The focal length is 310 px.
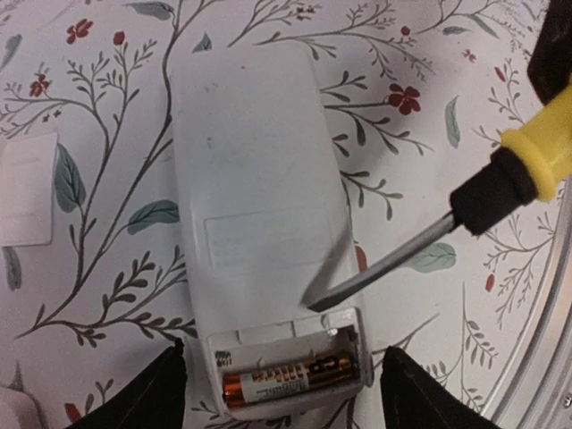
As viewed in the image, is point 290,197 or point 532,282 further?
point 532,282

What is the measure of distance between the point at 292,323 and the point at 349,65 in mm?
112

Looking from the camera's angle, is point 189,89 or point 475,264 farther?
point 475,264

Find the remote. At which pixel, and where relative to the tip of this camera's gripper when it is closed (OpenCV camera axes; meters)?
(255,206), offset (-0.009, -0.053, -0.002)

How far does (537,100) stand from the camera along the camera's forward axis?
0.147 metres

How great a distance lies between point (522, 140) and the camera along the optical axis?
49 millimetres

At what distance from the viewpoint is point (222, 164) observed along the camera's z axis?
93mm

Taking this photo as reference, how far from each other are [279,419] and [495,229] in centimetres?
12.7

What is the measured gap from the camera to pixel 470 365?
0.356 ft

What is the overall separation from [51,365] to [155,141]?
0.332 feet

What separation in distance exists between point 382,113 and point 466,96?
5.8 cm

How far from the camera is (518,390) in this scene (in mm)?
109

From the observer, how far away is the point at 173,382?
8.2 cm

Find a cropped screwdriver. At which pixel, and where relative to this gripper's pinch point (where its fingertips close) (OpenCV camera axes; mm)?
[487, 191], offset (43, -56, -38)

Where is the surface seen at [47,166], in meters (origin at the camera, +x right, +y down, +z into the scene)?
(-0.099, -0.018, 0.101)

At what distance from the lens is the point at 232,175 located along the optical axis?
9.2 cm

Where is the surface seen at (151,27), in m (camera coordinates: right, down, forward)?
(-0.064, -0.088, 0.119)

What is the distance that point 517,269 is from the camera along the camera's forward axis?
12.0 cm

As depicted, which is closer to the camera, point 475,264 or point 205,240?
point 205,240
